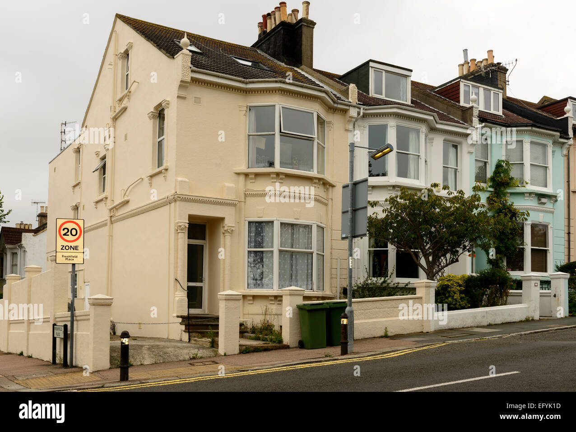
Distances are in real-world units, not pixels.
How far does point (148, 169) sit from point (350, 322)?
851 cm

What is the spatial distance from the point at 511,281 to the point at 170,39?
14.1m

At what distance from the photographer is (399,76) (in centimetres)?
2444

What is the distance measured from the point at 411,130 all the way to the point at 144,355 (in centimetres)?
1274

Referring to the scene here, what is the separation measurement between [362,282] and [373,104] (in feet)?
21.4

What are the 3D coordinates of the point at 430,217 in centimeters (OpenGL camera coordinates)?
(432, -5, -1877)

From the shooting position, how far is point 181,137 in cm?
1759

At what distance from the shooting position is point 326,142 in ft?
66.0

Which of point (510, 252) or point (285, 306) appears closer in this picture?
point (285, 306)

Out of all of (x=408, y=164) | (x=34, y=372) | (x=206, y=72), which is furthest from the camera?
(x=408, y=164)

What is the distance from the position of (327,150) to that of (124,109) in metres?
7.49

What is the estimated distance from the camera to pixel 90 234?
79.1 feet

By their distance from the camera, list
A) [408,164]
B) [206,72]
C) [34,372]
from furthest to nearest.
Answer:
[408,164], [206,72], [34,372]

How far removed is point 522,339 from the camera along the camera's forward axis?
15.1 meters

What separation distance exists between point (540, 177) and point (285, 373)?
59.7 ft

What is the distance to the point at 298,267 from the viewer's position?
18530 millimetres

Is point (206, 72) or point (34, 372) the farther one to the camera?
point (206, 72)

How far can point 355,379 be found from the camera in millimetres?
10184

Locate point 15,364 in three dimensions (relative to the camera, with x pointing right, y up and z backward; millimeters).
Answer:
(-6802, -3708, -15489)

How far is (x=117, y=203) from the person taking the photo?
834 inches

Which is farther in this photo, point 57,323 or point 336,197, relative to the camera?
point 336,197

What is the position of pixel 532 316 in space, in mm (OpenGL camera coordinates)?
(7774, -3187, -19680)

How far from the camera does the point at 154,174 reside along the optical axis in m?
18.7
